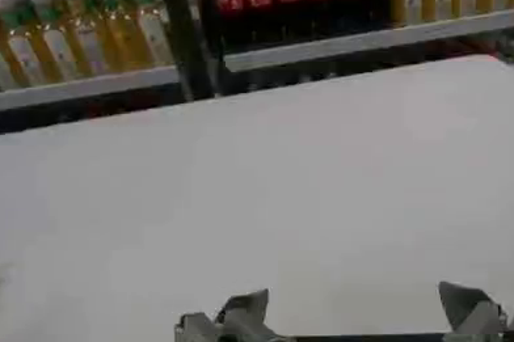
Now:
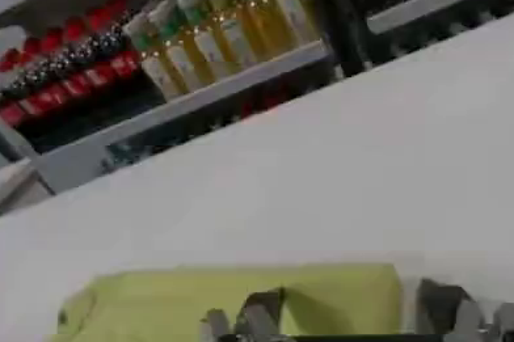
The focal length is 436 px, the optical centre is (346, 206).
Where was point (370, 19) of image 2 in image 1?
[227, 57]
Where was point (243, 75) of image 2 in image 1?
[93, 81]
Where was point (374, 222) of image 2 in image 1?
[143, 218]
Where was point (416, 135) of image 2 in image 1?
[203, 159]
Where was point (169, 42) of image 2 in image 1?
[13, 31]
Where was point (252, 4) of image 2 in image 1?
[112, 17]
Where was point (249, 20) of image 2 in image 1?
[108, 31]
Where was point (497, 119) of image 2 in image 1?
[262, 157]
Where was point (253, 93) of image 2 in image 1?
[105, 101]
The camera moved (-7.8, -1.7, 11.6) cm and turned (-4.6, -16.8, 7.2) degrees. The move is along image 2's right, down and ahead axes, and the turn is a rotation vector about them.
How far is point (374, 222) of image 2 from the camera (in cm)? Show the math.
In image 1: (143, 218)
Lens distortion: small
With the camera's turn undone = (143, 218) rotated by (4.6, 16.8, -7.2) degrees = (284, 199)
Shift in x = 284 − 374 = -90 px
Pixels from centre = 284 − 346 = -62 px
Depth = (focal length × move right − pixels from centre × move ahead) ÷ shift = (436 × (-7.8) − (-62) × 11.6) ÷ (-90) = (-3400.8 − (-719.2)) ÷ (-90) = -2681.6 ÷ (-90) = 29.8 cm
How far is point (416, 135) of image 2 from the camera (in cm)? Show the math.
In image 1: (203, 159)
Lens distortion: small
With the camera's turn undone = (203, 159) rotated by (4.6, 16.8, -7.2) degrees = (328, 136)
Shift in x = 328 − 416 = -88 px
Pixels from centre = 328 − 346 = -18 px
Depth = (focal length × move right − pixels from centre × move ahead) ÷ shift = (436 × (-7.8) − (-18) × 11.6) ÷ (-88) = (-3400.8 − (-208.8)) ÷ (-88) = -3192 ÷ (-88) = 36.3 cm
